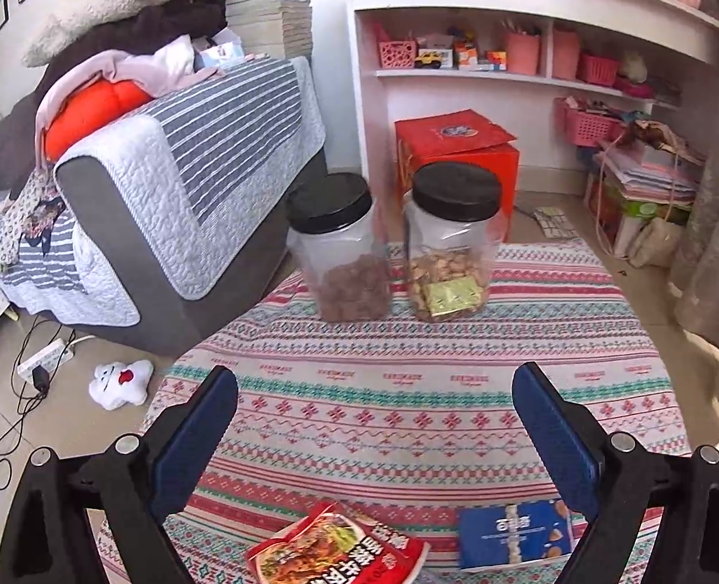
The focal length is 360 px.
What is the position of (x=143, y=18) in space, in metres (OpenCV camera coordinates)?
(-0.423, -0.510, 0.427)

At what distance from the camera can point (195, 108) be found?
1.614 feet

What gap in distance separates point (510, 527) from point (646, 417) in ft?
0.658

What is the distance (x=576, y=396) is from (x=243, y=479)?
349 mm

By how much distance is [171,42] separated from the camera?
0.518 metres

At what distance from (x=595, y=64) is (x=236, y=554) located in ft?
4.100

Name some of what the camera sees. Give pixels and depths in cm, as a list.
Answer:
- table (440, 399): 34.7 cm
- patterned cloth (411, 410): 34.2 cm

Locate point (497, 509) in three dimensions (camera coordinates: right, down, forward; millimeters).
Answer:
(111, 182, 238)

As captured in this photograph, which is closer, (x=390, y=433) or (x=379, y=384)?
(x=390, y=433)

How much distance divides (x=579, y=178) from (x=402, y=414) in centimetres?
117.6

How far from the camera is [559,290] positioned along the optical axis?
427 mm

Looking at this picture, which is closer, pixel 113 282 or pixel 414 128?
pixel 113 282

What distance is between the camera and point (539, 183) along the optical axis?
1.126m

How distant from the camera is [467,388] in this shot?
0.350m

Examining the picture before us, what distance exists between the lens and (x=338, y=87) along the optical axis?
1010 mm

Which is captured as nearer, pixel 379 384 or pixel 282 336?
pixel 379 384

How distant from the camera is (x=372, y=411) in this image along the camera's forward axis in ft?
1.131

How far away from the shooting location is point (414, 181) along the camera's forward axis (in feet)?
1.105
